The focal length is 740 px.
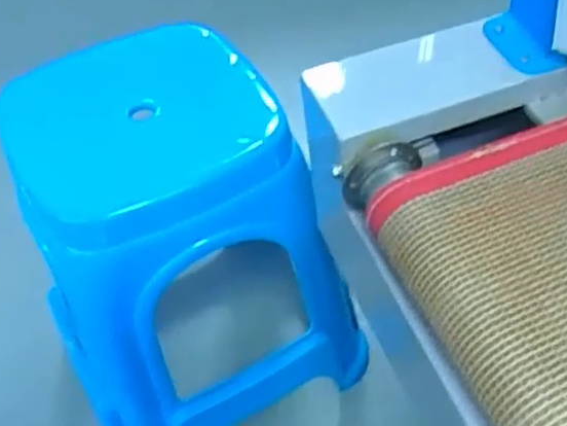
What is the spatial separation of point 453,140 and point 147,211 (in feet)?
1.031

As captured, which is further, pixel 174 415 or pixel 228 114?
pixel 174 415

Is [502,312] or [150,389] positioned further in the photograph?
[150,389]

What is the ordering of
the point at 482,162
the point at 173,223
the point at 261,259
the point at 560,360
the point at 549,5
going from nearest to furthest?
1. the point at 560,360
2. the point at 482,162
3. the point at 549,5
4. the point at 173,223
5. the point at 261,259

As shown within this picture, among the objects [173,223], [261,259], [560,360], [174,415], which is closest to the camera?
[560,360]

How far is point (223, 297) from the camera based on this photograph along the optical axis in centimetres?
111.1

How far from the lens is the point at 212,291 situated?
1.118 meters

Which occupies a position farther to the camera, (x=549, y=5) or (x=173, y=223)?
(x=173, y=223)

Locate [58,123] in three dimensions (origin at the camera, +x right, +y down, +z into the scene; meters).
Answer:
(-0.241, -0.097, 0.855)

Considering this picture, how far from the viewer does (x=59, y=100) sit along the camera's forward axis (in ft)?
2.789

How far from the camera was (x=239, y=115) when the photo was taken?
829mm

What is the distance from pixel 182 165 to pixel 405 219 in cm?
37.0

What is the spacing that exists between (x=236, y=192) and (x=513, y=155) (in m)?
0.332

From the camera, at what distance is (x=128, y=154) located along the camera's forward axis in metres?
0.831

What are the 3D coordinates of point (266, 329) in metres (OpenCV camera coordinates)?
(-0.023, 0.168, 1.090)

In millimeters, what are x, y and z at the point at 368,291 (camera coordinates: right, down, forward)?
(113, 105, 990)

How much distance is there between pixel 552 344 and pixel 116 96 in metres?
0.575

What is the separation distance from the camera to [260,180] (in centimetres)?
78.4

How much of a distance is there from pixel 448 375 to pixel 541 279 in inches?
3.31

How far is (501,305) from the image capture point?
441mm

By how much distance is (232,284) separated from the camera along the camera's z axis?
109.4 cm

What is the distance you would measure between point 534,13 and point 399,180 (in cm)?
21.1

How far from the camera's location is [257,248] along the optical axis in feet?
3.447
